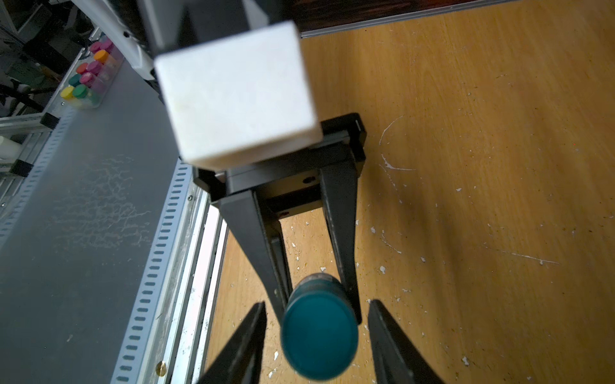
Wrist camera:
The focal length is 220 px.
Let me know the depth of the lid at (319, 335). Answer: Roughly 0.086 m from the viewpoint.
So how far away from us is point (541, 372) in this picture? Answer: Estimated at 0.220 m.
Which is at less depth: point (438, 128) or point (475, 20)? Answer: Closer: point (438, 128)
